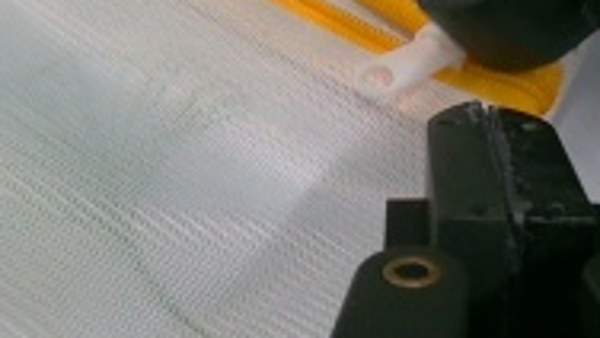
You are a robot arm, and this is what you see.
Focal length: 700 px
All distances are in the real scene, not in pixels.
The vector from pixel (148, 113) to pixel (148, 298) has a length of 1.2 inches.
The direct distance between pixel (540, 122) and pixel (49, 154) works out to 2.8 inches.
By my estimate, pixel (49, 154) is 4.3 inches from the camera.
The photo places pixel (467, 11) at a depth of 3.7 inches.
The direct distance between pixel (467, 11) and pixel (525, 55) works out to 0.5 inches.
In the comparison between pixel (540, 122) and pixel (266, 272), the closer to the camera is pixel (540, 122).
